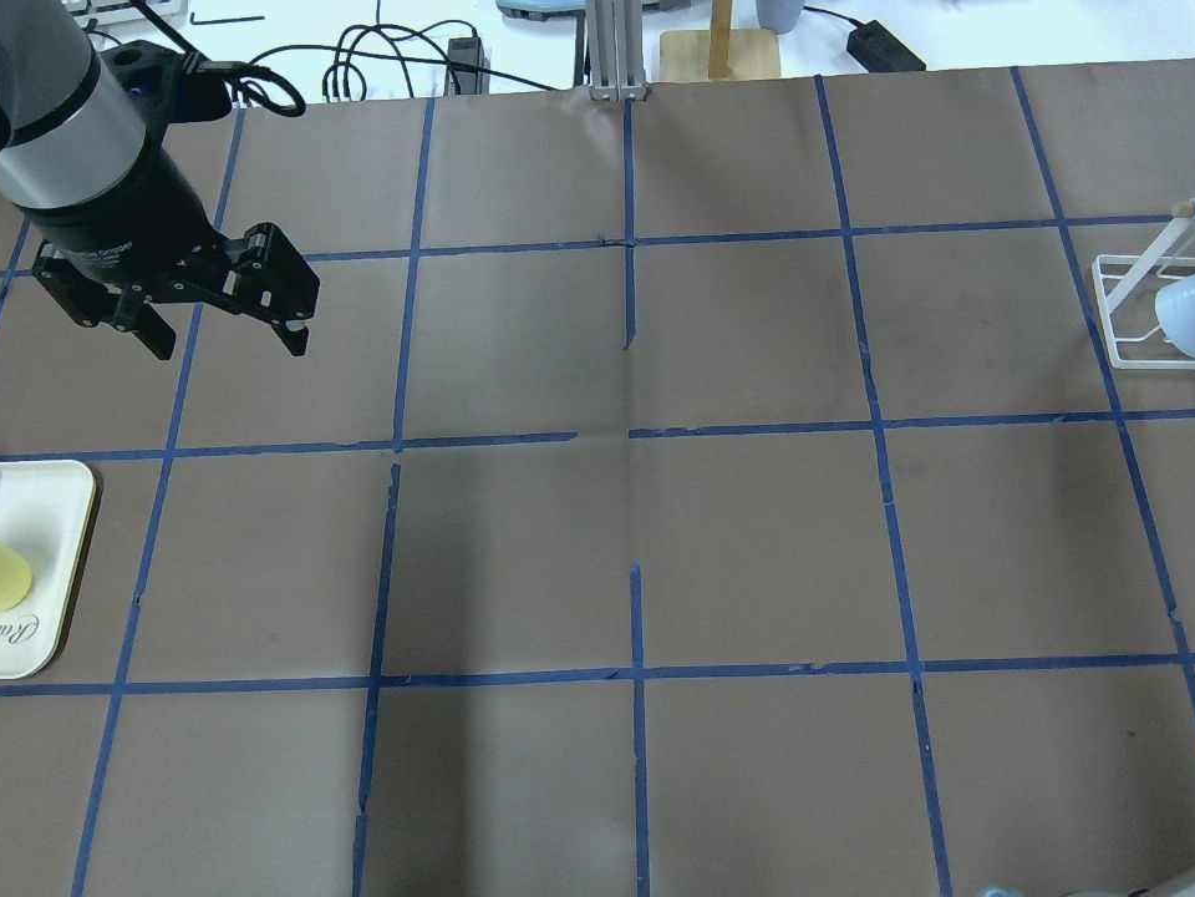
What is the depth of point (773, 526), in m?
0.83
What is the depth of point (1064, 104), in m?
1.03
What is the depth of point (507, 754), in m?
0.76
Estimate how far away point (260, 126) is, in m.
1.08
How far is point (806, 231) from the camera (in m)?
0.98
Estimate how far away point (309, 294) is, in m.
0.53
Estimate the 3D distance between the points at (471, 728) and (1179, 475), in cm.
70.7
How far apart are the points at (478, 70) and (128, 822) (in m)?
0.98
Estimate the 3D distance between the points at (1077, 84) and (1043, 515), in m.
0.56
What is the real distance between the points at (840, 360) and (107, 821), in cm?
80.8
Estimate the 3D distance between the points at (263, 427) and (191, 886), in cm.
42.8
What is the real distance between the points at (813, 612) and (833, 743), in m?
0.12
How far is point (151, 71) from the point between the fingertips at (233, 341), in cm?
17.5
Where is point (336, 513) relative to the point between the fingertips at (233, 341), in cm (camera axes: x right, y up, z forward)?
-2.2, -13.7, 28.7
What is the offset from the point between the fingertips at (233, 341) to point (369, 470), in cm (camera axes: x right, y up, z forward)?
0.5, -9.4, 30.5
